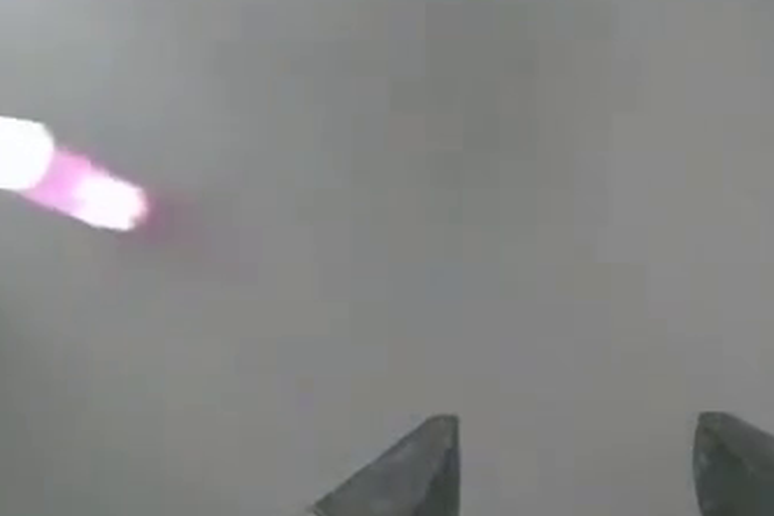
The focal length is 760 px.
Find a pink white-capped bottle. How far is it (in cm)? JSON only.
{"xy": [1, 156], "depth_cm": 28.2}
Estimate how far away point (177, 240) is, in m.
0.324
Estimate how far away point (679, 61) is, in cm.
26.1
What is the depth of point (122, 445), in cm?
31.0
